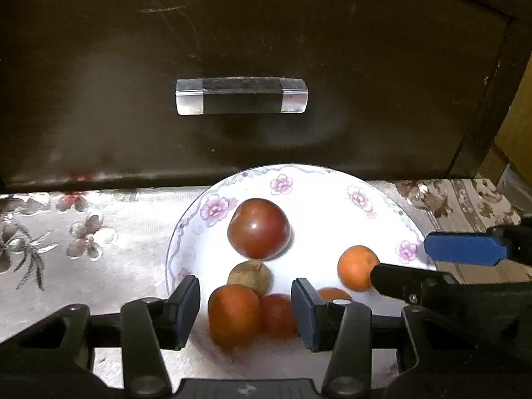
How far is it from the white floral plate at (339, 208) over to the redder fruit at (277, 315), in cm? Digits only. 11.5
How far is it from the floral cloth at (61, 245) over to the brown round fruit at (249, 275), in cm? Digits only. 15.3
How far is it from the dark red apple at (258, 228) over to the orange at (357, 267), in cm? Digits only. 7.0
What gripper opening do I need for the dark red apple, in cm? Digits only. 4.2
At what distance from the camera does the orange appear, in cm? Digits only. 21.0
Is the white floral plate nearer the camera than the redder fruit at (277, 315), or is it the reverse? redder fruit
